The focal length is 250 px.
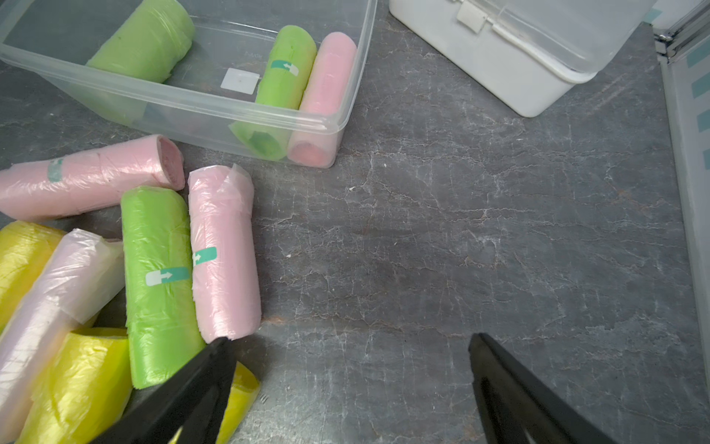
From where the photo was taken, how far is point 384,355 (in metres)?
0.230

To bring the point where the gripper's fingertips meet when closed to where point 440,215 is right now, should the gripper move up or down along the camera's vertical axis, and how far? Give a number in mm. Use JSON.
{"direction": "up", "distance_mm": 51}

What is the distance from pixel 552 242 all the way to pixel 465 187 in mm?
108

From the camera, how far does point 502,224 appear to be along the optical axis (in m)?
0.276

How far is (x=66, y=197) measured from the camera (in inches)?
8.66

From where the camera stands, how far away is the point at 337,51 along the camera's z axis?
0.897ft

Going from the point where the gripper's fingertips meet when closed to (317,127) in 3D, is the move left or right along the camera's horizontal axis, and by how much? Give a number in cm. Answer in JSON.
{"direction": "left", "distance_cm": 2.6}

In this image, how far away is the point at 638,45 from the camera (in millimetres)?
381

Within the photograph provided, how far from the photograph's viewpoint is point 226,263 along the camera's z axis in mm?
204

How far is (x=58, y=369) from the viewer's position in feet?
0.568

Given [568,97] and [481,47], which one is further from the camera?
[568,97]

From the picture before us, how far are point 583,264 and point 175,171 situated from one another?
44.5 cm

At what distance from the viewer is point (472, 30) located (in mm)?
292

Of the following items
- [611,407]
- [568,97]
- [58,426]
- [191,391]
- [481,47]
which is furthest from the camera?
[568,97]

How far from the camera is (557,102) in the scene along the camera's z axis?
0.335 meters

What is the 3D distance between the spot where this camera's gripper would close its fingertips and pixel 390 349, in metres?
0.156

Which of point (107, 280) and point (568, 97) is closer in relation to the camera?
point (107, 280)

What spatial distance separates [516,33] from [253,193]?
0.317 metres

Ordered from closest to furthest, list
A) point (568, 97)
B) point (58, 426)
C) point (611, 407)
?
point (58, 426) < point (611, 407) < point (568, 97)

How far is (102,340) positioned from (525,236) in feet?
1.283

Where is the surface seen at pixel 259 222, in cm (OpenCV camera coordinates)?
(-9.5, 0.7, 26.1)

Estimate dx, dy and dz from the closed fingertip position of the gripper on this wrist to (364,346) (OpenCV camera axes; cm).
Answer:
(1.3, 6.3, 13.6)

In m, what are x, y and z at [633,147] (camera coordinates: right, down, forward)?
(0.367, -0.081, 0.320)

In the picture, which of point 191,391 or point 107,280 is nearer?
point 191,391

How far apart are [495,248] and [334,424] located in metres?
0.223

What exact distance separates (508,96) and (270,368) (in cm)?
39.3

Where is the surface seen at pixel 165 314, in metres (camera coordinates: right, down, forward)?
(-0.141, 0.071, 0.190)
